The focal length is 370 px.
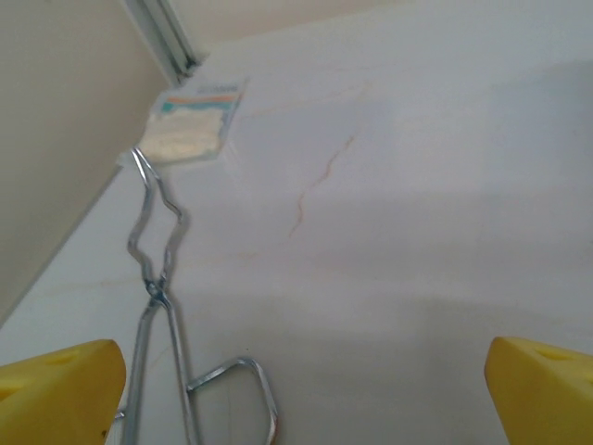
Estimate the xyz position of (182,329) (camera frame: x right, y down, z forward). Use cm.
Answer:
(-6.0, 5.7, 19.1)

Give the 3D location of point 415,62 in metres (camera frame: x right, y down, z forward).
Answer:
(0.099, -0.133, 0.302)

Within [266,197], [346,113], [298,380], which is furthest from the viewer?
[346,113]

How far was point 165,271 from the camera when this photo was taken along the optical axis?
0.725 feet

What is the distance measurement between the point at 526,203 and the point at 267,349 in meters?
0.147

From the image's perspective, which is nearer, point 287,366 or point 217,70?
point 287,366

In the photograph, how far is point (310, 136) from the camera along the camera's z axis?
0.275m

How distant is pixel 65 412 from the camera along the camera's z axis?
0.073 m

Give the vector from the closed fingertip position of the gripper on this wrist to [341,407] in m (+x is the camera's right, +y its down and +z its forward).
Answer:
(0.016, 0.039, 0.051)

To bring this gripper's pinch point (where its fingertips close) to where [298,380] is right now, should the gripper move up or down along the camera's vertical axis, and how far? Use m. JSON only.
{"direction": "down", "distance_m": 0.033}

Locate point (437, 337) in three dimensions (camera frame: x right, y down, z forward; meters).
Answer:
(0.059, 0.048, 0.152)

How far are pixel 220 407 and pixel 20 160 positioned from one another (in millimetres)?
288

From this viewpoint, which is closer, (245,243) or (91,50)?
(245,243)

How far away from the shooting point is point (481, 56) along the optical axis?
281 mm

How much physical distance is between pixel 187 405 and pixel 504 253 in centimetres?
16.0

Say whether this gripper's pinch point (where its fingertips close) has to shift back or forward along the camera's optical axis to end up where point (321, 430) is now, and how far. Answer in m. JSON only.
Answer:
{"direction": "forward", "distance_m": 0.048}

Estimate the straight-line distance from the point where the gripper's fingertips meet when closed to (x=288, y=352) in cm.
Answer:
7.7

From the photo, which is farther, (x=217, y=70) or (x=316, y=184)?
(x=217, y=70)

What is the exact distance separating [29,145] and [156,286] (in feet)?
0.698

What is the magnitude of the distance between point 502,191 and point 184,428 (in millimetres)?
192

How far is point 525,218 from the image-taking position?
0.579 feet

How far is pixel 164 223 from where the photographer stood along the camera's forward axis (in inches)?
9.99

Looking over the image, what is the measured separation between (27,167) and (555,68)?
1.382 feet

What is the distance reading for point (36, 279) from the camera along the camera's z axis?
0.840 feet

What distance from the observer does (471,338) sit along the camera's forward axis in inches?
5.81

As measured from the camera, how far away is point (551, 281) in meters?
0.153

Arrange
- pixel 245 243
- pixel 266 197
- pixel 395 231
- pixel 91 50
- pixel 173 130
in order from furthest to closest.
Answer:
pixel 91 50 → pixel 173 130 → pixel 266 197 → pixel 245 243 → pixel 395 231
